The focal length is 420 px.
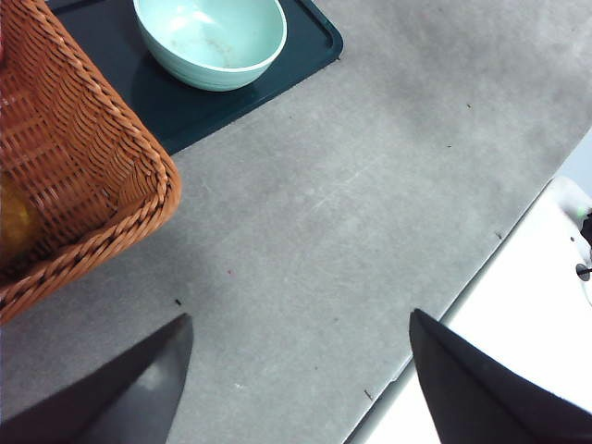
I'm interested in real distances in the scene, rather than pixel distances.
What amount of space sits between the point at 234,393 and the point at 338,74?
1.045 ft

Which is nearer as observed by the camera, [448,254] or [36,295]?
[36,295]

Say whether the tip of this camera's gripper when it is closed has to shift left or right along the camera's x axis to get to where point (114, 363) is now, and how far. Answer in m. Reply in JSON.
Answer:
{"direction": "left", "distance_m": 0.042}

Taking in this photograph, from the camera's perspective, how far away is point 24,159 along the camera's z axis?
0.933 ft

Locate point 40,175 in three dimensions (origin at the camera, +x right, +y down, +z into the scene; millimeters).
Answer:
(-177, -32, 284)

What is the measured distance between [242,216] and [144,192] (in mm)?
89

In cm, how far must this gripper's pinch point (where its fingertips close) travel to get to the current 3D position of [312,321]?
21.0

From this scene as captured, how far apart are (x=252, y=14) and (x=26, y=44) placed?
7.32 inches

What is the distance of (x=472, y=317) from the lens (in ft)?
1.25

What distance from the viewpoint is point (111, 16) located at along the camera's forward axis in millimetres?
364

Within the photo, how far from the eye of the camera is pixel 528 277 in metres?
0.42

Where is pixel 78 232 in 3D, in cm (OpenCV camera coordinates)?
(-15.0, 0.7, 28.3)

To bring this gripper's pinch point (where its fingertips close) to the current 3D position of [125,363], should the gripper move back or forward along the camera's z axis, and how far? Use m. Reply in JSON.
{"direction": "back", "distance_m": 0.032}

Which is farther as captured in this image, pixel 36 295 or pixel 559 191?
pixel 559 191

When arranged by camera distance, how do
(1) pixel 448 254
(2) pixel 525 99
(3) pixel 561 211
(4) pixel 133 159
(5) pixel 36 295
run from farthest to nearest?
(2) pixel 525 99, (3) pixel 561 211, (1) pixel 448 254, (4) pixel 133 159, (5) pixel 36 295

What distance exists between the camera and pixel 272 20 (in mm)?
370

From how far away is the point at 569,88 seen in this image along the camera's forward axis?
574mm

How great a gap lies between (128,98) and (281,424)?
10.81 inches

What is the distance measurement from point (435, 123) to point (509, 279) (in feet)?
0.59

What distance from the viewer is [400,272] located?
37.2 cm

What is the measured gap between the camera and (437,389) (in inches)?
3.99

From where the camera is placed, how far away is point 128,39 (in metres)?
0.36

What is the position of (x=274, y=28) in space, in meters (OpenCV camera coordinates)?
(-0.025, -0.169, 0.366)

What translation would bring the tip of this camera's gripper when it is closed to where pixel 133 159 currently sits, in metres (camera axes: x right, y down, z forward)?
(-0.111, -0.070, 0.150)

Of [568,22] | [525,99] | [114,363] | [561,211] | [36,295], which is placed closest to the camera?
[114,363]

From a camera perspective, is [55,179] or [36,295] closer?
[36,295]
